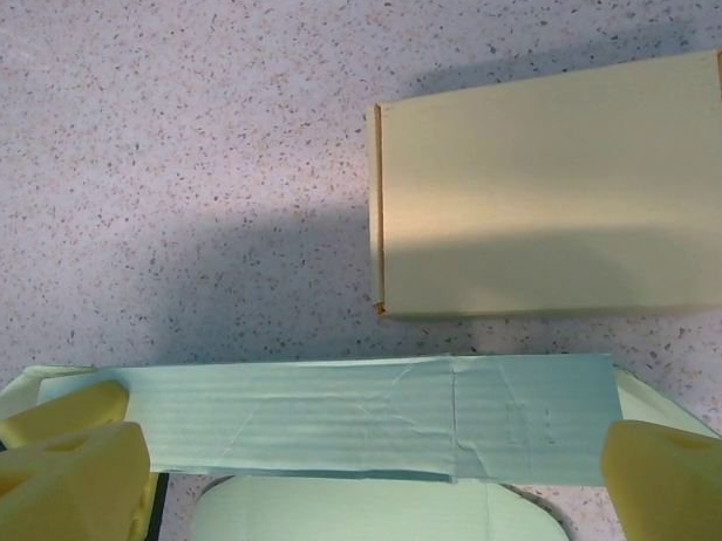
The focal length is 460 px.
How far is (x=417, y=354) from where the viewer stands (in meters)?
0.247

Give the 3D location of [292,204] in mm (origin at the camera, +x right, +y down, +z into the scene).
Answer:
(-42, -40, 280)

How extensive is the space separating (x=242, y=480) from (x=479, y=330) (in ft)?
0.544

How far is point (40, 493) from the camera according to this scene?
6.6cm

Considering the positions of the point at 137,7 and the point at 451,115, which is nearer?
the point at 451,115

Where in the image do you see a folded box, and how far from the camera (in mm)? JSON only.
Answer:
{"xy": [552, 187], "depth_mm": 192}

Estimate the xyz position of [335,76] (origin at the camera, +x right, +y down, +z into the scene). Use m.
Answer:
(-0.015, -0.118, 0.279)

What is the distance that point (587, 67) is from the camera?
0.232 meters

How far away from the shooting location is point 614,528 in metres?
0.209

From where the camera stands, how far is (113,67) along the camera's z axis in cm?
34.0

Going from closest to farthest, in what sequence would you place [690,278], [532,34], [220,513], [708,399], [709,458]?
[709,458], [690,278], [708,399], [532,34], [220,513]

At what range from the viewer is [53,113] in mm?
356

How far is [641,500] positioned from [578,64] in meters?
0.222

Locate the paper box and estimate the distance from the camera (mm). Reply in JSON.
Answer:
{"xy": [376, 415], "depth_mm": 142}

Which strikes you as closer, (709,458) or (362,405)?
(709,458)

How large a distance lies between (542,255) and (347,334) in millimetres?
117

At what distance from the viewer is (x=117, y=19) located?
1.124ft

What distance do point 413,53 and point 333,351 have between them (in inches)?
7.01

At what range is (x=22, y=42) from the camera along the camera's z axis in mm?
375
